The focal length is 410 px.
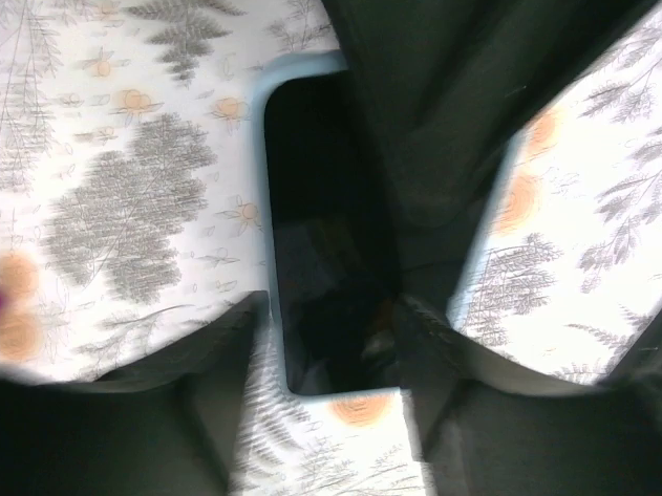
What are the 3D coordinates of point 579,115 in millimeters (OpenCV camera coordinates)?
(133, -71, 217)

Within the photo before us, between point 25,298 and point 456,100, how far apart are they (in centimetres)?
29.7

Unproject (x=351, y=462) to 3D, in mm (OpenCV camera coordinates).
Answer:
(14, 140, 264)

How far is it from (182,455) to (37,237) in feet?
0.836

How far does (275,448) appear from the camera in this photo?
26.8cm

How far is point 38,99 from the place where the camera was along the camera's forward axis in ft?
0.807

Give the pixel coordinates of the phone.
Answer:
(318, 237)

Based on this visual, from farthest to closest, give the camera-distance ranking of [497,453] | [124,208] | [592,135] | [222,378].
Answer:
1. [124,208]
2. [592,135]
3. [222,378]
4. [497,453]

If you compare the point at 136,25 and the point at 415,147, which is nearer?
the point at 415,147

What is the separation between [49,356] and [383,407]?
22.5 cm

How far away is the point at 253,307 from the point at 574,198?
19.1 centimetres

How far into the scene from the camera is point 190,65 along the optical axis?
23.3 cm

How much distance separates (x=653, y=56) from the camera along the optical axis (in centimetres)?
20.9

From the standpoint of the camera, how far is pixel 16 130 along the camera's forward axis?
9.87 inches

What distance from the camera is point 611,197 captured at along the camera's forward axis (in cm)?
22.2

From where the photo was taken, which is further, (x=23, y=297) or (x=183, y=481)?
(x=23, y=297)

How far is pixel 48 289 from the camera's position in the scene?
0.874ft

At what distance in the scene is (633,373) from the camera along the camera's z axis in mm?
234
